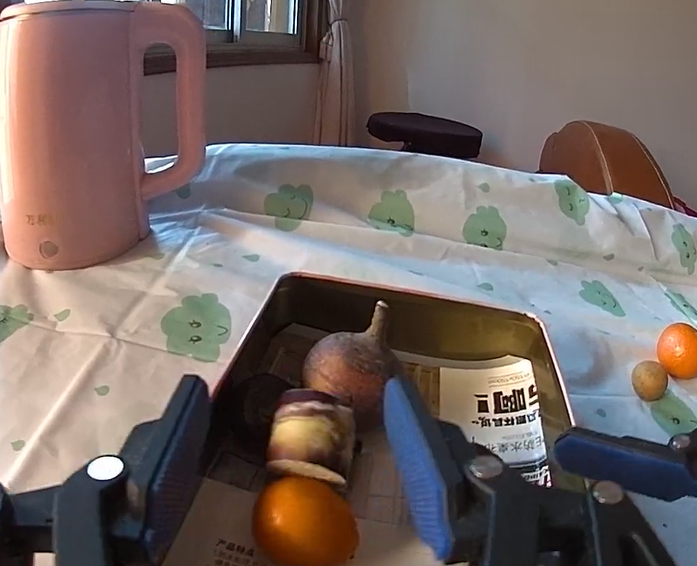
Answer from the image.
(1) Could you check if the spot at pixel (255, 518) is closer to the camera than 2 inches? Yes or no?
Solution: no
(2) Which is closer to the camera if you compare the spot at pixel (349, 34) and the cut purple-skinned chunk at (313, 439)?
Solution: the cut purple-skinned chunk at (313, 439)
(3) How far is the cut purple-skinned chunk at (313, 439) to the spot at pixel (210, 104)?
Solution: 61.0 inches
(4) depth check: the spot at pixel (210, 104) beyond the spot at pixel (618, 111)? Yes or no?
Solution: no
